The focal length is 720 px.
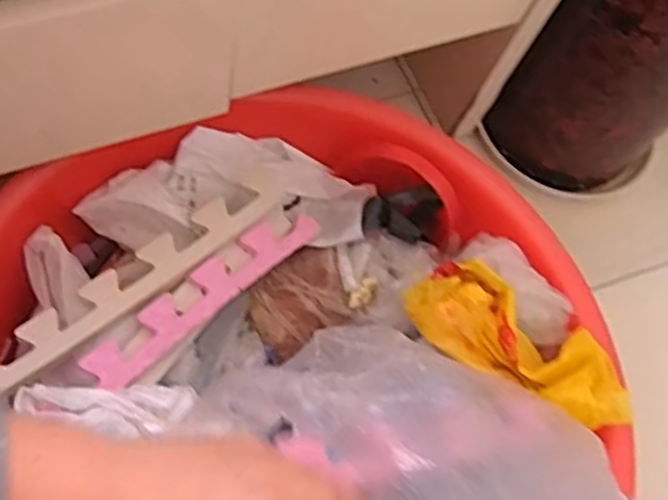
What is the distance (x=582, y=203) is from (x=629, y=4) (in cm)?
28.0

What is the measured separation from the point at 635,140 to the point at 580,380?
0.354m

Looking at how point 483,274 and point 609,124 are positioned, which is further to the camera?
point 609,124

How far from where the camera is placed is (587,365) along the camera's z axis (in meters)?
0.563

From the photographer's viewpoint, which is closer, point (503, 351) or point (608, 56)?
point (503, 351)

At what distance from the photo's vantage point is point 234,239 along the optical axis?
606 millimetres

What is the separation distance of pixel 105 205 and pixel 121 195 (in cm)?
1.9

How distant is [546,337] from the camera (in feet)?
2.005

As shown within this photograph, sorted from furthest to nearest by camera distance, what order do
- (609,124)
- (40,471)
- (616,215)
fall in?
(616,215), (609,124), (40,471)

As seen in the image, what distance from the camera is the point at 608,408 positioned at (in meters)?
0.551

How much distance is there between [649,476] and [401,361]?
46.3cm

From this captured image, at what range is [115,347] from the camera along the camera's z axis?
54.1 centimetres

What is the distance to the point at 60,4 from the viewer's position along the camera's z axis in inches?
16.22

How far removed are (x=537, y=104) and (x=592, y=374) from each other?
1.119ft

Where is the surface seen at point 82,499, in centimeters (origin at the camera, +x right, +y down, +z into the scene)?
(-10.5, 10.4, 29.3)

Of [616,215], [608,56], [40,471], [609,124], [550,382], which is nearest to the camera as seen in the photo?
[40,471]

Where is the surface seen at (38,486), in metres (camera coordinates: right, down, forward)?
(-0.120, 0.096, 0.283)

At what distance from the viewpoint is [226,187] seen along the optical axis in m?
0.652

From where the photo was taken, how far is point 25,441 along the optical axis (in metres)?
0.285

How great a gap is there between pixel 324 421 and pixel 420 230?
294mm

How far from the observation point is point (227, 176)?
2.140 ft

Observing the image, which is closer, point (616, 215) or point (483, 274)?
point (483, 274)

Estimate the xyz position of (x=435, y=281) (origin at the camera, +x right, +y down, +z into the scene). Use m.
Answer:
(0.078, 0.024, 0.588)
